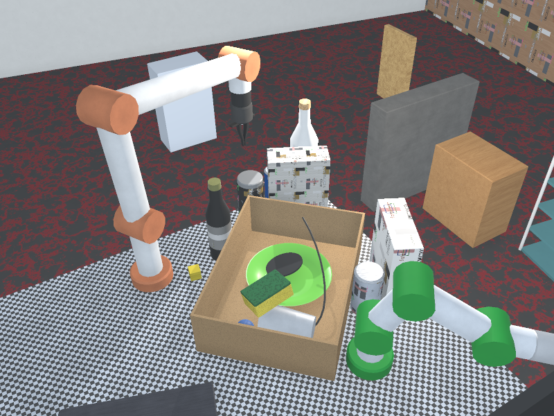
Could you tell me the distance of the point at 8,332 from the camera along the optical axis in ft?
3.924

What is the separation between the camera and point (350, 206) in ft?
9.687

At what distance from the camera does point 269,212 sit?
1381 millimetres

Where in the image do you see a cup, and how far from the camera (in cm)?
(288, 321), 111.7 cm

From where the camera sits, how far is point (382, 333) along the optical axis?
3.275 ft

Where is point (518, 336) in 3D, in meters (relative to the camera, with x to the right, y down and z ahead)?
(0.435, 0.231, 0.962)

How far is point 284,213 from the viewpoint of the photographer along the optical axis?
137.1cm

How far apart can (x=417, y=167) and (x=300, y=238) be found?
166.6cm

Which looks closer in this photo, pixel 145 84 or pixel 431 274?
pixel 431 274

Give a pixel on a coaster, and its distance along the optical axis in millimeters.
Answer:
[285,263], 1304 millimeters

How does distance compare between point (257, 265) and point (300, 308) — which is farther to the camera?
point (257, 265)

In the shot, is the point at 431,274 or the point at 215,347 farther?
the point at 215,347

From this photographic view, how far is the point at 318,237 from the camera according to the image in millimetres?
1392

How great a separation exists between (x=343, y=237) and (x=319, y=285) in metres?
0.163

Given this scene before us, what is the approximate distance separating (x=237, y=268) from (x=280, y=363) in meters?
0.308

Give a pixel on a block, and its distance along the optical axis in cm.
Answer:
[194,272], 129.2 cm

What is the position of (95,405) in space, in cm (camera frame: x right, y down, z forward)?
(-35.5, 38.5, 104.3)

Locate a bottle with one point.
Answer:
[217,218]

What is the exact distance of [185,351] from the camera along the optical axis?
1.149 meters

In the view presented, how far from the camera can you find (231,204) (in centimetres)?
298.7

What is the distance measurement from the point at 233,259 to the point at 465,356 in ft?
1.857
